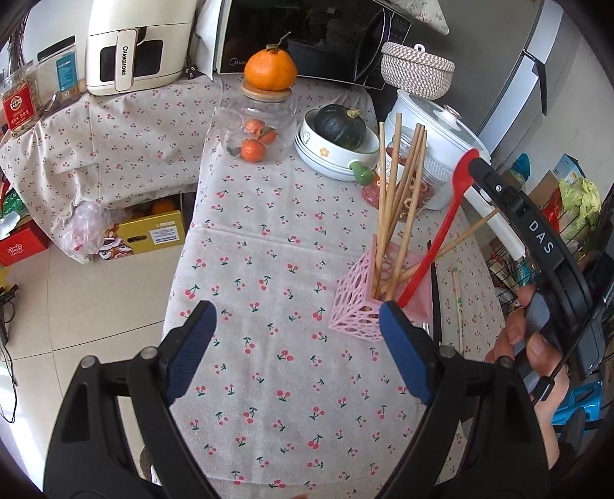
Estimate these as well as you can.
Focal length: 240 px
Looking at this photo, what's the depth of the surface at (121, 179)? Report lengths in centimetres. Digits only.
39.5
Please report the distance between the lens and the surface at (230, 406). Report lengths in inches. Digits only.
7.3
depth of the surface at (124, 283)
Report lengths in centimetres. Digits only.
49.9
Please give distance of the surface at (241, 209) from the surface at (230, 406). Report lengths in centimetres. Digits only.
25.0
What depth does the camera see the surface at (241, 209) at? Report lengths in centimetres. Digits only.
32.4
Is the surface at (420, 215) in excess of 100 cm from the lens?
Nope
